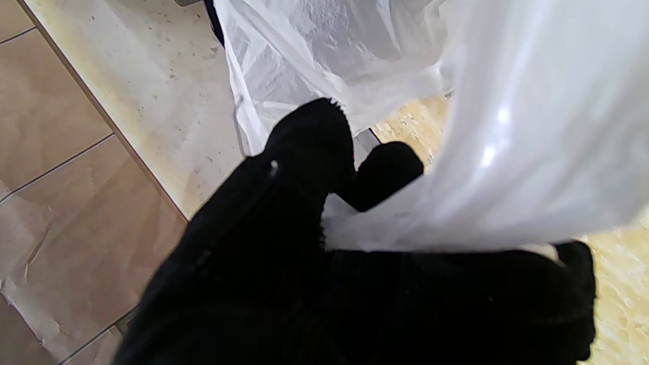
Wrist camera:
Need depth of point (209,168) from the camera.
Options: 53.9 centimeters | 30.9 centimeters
53.9 centimeters
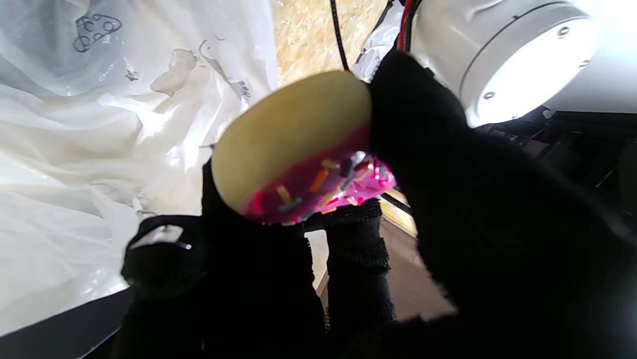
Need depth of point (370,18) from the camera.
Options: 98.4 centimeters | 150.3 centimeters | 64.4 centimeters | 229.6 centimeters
64.4 centimeters
